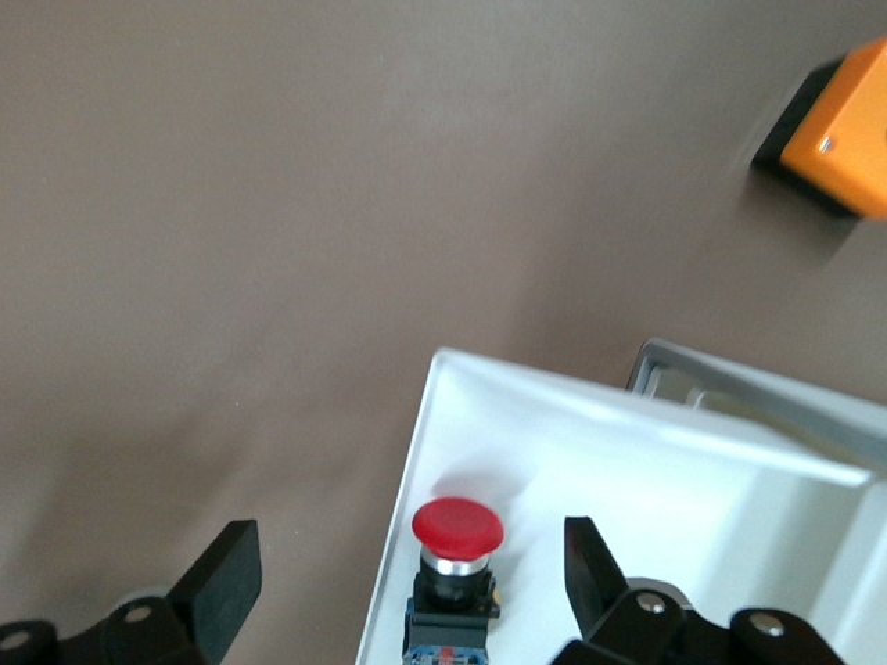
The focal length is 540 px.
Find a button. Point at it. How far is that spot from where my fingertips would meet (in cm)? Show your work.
Where the fingertips would meet: at (411, 529), depth ~ 16.4 cm
Button: at (455, 552), depth ~ 21.1 cm
Ahead = object depth - fingertip depth = 21.1 - 16.4 = 4.7 cm
Right of the fingertips ~ 1.4 cm
Down from the fingertips ~ 2.6 cm
Straight-line distance = sqrt(ahead**2 + right**2 + down**2) = sqrt(4.7**2 + 1.4**2 + 2.6**2) = 5.6 cm
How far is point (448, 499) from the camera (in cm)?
23.4
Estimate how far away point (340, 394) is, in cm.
38.6
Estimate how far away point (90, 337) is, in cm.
37.5
